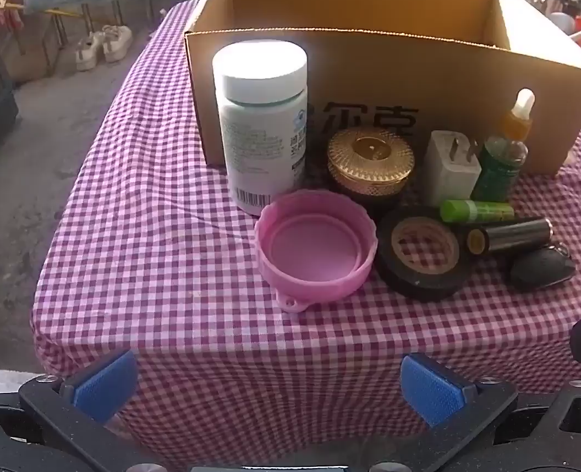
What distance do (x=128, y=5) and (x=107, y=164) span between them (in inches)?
60.11

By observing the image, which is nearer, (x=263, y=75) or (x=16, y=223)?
(x=263, y=75)

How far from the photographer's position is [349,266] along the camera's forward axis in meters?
0.235

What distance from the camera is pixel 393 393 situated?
240mm

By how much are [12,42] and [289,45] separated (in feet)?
5.913

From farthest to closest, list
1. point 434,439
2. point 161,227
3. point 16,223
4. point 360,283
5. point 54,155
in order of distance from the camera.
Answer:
point 54,155
point 16,223
point 161,227
point 360,283
point 434,439

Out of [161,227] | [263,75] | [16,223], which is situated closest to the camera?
[263,75]

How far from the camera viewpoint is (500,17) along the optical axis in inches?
14.09

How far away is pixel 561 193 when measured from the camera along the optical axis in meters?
0.292

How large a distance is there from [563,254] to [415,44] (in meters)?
0.168

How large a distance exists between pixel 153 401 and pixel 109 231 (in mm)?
117

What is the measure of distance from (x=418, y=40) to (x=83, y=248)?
0.249 meters

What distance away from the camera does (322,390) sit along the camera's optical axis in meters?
0.235

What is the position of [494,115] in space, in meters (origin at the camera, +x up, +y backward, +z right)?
(0.087, -0.263, 0.146)

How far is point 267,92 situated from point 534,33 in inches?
11.29

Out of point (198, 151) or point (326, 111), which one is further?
point (198, 151)

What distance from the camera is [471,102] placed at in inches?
10.07

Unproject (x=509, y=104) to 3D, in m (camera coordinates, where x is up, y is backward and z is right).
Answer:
(0.094, -0.254, 0.154)

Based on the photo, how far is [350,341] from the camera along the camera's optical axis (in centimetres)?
21.4

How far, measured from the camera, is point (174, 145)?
31.6 cm

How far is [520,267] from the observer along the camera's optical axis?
0.233 m

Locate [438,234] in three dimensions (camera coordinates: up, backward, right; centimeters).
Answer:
(0.2, -25.0, 9.3)

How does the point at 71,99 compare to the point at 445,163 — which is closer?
the point at 445,163
